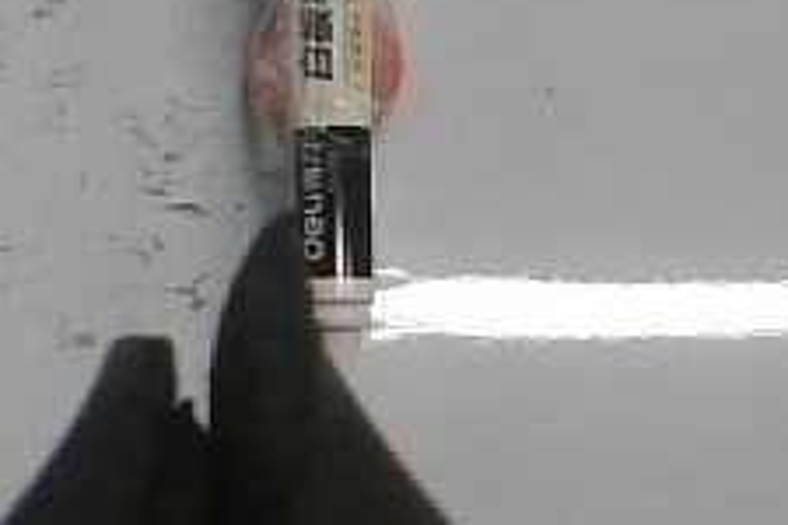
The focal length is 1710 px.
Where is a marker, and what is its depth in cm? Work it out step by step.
Pixel: (327, 47)
Edges: (257, 35), (397, 35)
Size in pixels = 397 - 257 = 140 px
Real size ≈ 2.7 cm
Depth = focal length * real size / size in pixels = 1710 * 2.7 / 140 = 33.0 cm
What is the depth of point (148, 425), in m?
0.111
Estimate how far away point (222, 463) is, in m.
0.115
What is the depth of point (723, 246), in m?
0.335
